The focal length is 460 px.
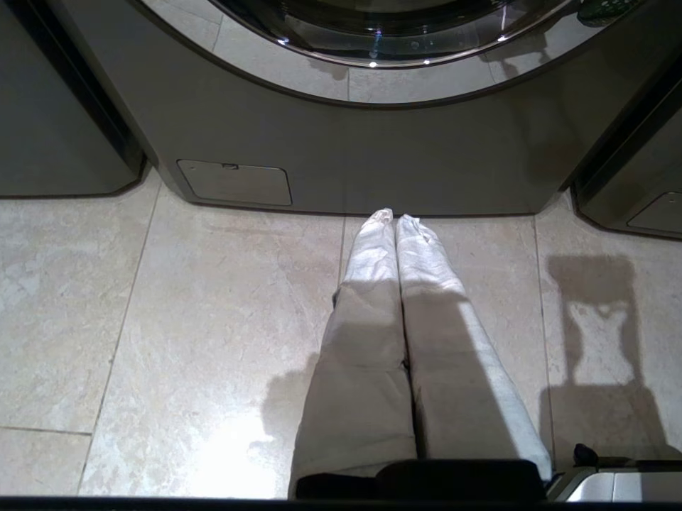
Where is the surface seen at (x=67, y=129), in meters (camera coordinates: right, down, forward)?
(-0.381, -0.176, 0.659)

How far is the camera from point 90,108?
662 mm

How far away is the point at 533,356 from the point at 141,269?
2.130ft

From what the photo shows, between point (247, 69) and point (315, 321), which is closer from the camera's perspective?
point (247, 69)

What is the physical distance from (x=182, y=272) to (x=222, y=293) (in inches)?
3.10

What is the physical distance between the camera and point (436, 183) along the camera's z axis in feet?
2.296

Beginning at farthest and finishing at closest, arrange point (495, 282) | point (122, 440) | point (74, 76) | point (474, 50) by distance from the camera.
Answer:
point (495, 282), point (122, 440), point (74, 76), point (474, 50)

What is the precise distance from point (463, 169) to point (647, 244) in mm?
395

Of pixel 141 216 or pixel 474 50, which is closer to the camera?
pixel 474 50

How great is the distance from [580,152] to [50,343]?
83.7cm

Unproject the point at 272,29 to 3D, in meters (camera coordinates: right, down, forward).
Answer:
(-0.065, -0.216, 0.449)

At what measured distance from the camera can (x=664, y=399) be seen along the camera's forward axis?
694 millimetres

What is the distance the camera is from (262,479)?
2.162 ft

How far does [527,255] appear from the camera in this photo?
2.586 ft

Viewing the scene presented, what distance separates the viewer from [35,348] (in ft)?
2.405

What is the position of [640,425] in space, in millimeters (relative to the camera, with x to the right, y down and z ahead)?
(447, 254, 679)

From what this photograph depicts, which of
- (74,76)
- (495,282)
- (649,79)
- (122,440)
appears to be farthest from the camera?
(495,282)

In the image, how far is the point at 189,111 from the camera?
1.884 ft

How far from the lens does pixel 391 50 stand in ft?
1.527

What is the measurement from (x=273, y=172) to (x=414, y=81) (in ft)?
0.901

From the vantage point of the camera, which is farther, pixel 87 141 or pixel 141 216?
pixel 141 216

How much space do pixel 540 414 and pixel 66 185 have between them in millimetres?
832

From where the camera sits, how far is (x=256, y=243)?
80.1cm
